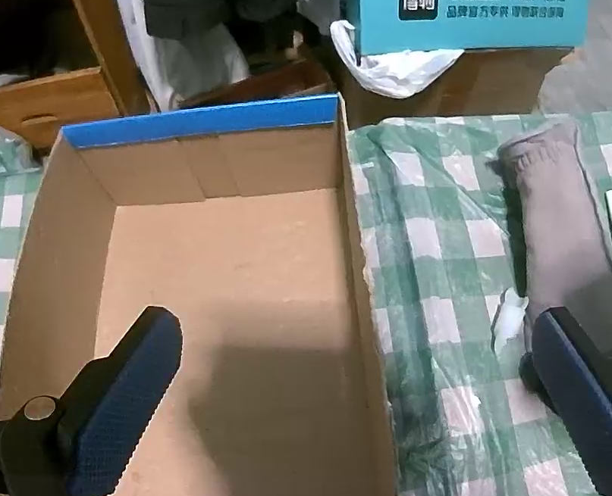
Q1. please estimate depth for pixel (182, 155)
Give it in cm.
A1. Roughly 35.3 centimetres from the viewpoint.

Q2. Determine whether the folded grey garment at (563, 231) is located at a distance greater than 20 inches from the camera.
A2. nope

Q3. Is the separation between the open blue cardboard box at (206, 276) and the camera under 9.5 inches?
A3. nope

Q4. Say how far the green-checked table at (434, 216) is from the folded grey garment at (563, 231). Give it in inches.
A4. About 4.2 inches.

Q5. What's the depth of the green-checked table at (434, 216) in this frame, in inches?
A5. Close to 14.7 inches.

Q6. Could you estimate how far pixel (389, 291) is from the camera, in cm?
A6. The camera is 34.8 centimetres from pixel (389, 291).

